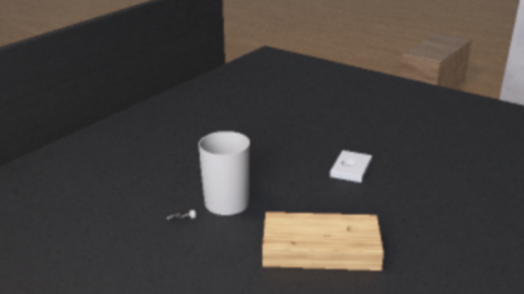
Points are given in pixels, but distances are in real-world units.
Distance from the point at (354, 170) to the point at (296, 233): 21.3 cm
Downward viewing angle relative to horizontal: 28°
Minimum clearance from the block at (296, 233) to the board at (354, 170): 13.0 cm
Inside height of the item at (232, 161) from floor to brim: 9.3 cm
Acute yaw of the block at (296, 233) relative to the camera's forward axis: 86°
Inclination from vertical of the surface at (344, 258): 1°
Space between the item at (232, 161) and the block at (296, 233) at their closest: 5.5 cm
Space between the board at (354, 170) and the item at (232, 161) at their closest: 14.1 cm
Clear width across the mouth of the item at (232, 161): 6.8 cm
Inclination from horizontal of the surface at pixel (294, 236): 0°
